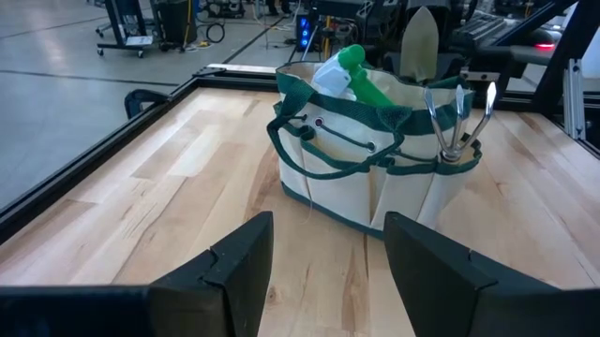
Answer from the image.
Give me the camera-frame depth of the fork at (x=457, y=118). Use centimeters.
22.1
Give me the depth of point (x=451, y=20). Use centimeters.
32.8
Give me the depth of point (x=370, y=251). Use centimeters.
31.2
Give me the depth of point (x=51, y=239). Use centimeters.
31.1
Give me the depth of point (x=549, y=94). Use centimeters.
59.1
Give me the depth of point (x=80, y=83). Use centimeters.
304.9
